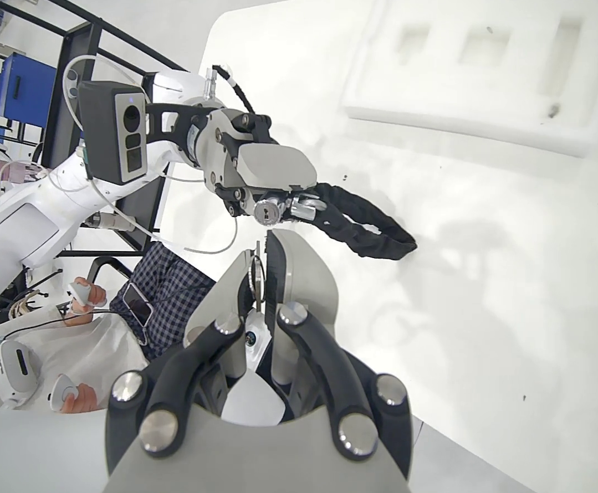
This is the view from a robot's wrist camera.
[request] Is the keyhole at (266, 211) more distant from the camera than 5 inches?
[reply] Yes.
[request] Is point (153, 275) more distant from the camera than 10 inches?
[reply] Yes.
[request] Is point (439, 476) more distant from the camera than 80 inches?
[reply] No.
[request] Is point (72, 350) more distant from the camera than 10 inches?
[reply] Yes.
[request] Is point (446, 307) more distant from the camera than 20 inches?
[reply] No.
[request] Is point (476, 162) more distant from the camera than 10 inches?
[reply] Yes.
